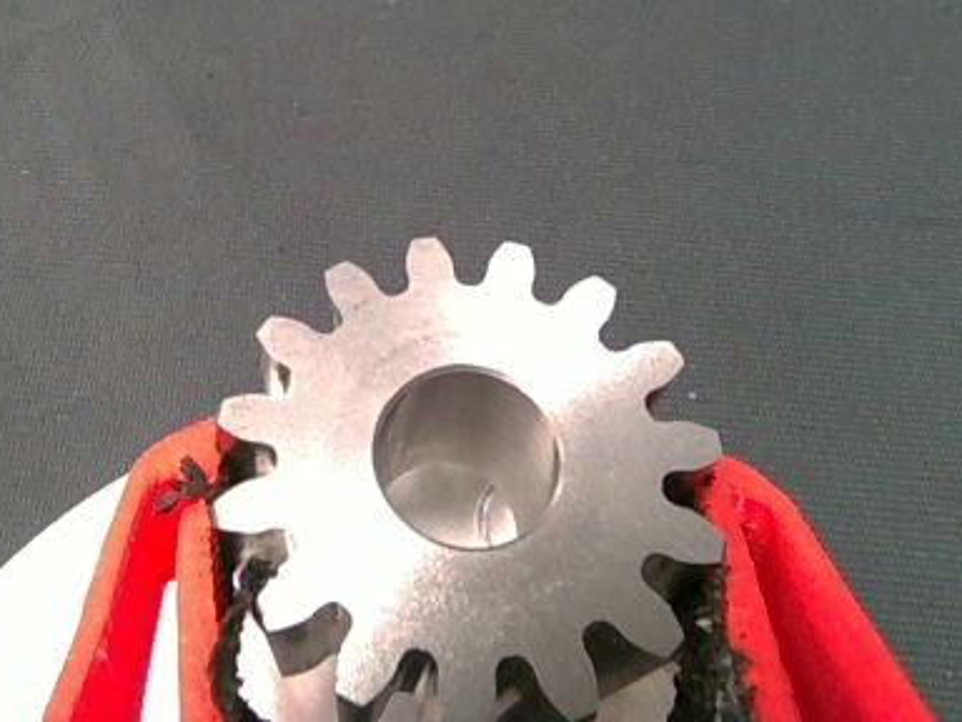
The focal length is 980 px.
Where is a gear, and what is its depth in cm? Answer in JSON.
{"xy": [469, 465], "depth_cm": 9.5}
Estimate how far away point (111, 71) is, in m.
0.178
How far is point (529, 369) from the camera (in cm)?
8.5
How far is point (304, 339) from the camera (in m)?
0.088
